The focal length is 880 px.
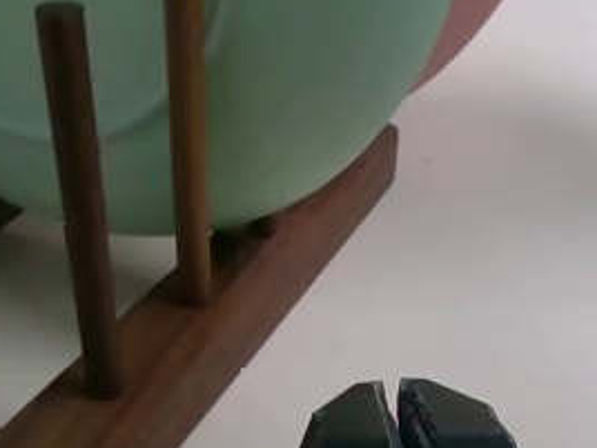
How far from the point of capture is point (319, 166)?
22.1 centimetres

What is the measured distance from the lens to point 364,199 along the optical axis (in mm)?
287

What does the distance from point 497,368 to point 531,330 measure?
0.068 feet

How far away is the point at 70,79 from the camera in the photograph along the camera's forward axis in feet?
0.509

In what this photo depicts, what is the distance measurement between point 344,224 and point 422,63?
0.254 ft

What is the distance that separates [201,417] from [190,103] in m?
0.072

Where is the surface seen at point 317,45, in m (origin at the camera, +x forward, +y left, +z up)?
(0.189, -0.004, 0.037)

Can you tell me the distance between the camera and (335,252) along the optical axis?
270 millimetres

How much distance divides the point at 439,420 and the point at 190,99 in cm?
12.2

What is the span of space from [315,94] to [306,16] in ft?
0.063

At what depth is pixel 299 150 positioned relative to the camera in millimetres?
212

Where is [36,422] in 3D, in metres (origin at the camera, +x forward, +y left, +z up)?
(0.177, 0.054, -0.041)

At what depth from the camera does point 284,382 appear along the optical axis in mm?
218

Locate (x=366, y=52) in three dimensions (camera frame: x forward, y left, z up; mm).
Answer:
(194, -15, 36)

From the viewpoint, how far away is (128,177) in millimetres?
215

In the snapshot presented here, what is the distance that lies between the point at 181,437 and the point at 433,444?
0.128 metres

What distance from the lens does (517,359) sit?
0.228 meters

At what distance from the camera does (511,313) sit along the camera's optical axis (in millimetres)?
246
